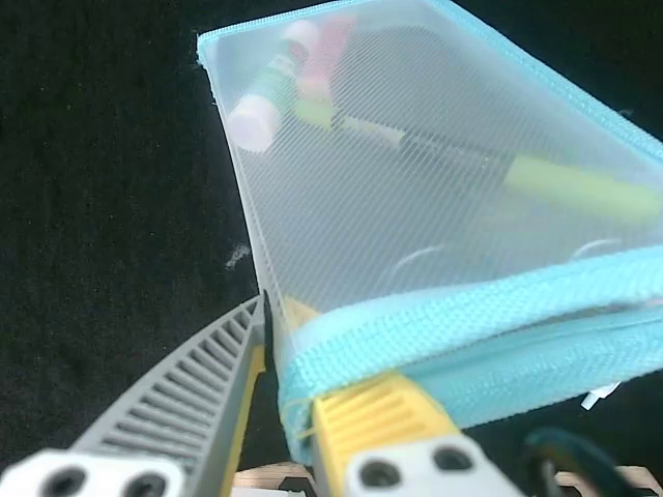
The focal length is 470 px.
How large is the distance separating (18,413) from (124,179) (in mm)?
153

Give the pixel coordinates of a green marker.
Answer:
[579,186]

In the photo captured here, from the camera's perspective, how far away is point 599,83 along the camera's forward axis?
0.27m

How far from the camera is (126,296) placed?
271 mm

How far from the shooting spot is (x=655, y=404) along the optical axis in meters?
0.30

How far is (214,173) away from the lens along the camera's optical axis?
0.26 metres

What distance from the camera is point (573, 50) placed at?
0.867 ft

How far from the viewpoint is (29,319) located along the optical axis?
270 mm

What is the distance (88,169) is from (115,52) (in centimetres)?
6.5

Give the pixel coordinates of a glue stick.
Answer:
[263,97]

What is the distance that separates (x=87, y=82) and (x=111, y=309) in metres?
0.13

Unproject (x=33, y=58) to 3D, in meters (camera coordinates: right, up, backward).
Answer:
(-0.153, 0.098, -0.252)

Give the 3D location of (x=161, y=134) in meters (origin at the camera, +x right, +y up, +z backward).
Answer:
(-0.088, 0.060, -0.261)

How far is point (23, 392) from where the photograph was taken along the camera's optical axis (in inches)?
10.85

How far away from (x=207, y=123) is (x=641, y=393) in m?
0.31

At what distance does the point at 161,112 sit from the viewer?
259 millimetres

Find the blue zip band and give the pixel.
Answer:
[466, 321]
